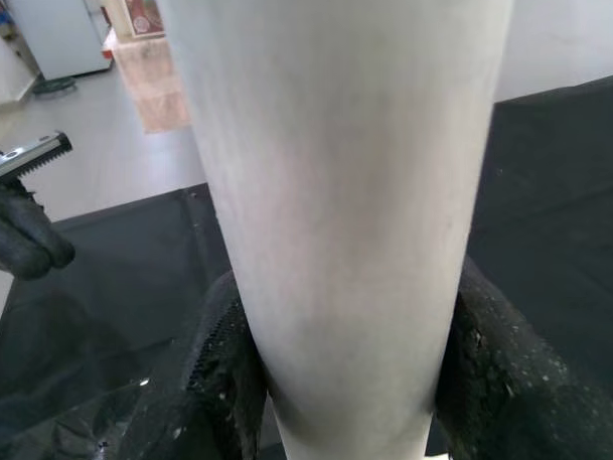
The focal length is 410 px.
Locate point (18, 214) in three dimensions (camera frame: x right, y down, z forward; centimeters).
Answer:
(-13.9, -0.7, 19.7)

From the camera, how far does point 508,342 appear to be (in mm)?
60

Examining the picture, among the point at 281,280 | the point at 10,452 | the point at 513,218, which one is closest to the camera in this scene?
the point at 281,280

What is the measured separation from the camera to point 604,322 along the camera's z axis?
240 mm

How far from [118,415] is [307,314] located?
8.12 inches

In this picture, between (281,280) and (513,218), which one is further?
(513,218)

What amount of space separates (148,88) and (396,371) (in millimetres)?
1087

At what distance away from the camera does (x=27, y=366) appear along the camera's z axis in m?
0.241

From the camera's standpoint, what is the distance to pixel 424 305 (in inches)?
2.21

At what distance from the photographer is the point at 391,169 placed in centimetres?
5.0

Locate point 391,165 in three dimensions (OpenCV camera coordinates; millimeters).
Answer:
(10, -8, 50)

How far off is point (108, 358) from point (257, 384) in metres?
0.209

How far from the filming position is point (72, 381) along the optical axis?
0.231 m

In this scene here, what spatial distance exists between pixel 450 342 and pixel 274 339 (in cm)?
3.0

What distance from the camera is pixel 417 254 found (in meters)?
0.053

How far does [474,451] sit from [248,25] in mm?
68

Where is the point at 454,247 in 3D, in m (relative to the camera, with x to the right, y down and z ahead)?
(0.020, 0.002, 0.055)

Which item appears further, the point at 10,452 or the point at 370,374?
the point at 10,452

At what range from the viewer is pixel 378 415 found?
0.067 meters

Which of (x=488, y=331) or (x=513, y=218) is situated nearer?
(x=488, y=331)

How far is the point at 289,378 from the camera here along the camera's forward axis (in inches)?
2.58

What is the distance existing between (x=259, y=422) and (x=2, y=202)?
0.198m

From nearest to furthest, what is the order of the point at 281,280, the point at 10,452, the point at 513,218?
1. the point at 281,280
2. the point at 10,452
3. the point at 513,218
